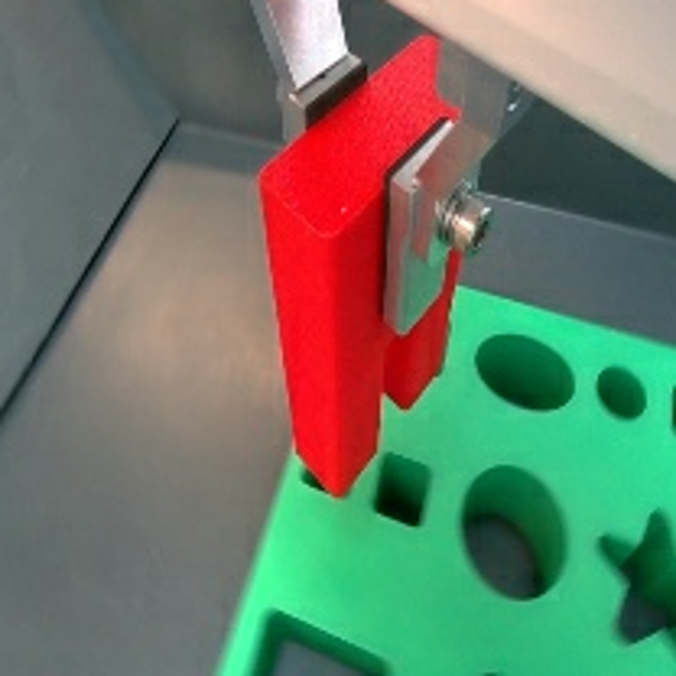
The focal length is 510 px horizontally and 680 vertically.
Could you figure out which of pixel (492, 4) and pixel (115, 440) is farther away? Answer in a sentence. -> My answer is pixel (115, 440).
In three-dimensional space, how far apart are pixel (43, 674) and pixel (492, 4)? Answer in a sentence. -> They're about 32.7 cm apart.
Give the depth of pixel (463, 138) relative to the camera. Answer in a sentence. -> I'd say 10.8 cm.
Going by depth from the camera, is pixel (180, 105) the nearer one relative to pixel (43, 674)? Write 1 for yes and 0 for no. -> 0
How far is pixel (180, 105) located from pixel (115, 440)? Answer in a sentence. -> It comes to 26.0 cm.
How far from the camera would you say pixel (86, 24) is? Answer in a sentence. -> Pixel (86, 24) sits about 44.8 cm away.
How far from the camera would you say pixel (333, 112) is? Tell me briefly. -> Maybe 12.8 cm.
